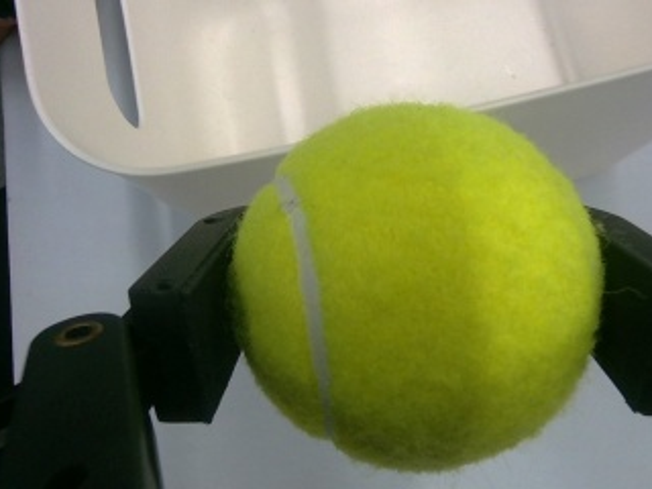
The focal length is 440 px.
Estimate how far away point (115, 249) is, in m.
0.261
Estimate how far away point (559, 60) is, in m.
0.278
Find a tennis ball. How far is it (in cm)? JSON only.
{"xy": [418, 269], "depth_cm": 6.6}
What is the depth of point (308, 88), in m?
0.277
